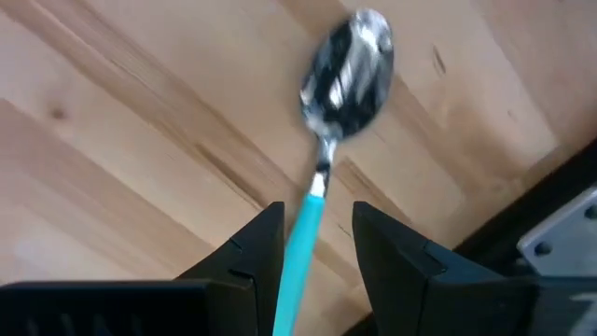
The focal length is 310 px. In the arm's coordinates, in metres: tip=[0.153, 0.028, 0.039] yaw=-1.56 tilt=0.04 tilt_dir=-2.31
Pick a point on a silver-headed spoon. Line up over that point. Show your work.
Silver-headed spoon: at (340, 79)
Spot straight below the gripper: (316, 169)
Error right in the picture ≈ 0.008 m
Error up in the picture ≈ 0.044 m
Picture right, in the arm's axes = (cos(yaw), sin(yaw)) = (cos(-1.56), sin(-1.56)) = (0.011, -1.000)
Picture up, in the arm's axes = (-sin(yaw), cos(yaw)) = (1.000, 0.011)
Move = error right * picture right + error up * picture up = 0.008 * (0.011, -1.000) + 0.044 * (1.000, 0.011) = (0.044, -0.008) m
Goal = tip + move = (0.153, 0.028) + (0.044, -0.008) = (0.197, 0.020) m
Length of the move = sqrt(0.044^2 + (-0.008)^2) = 0.045 m
Lined up already (within 0.02 m)? 0.045 >= 0.02, so no
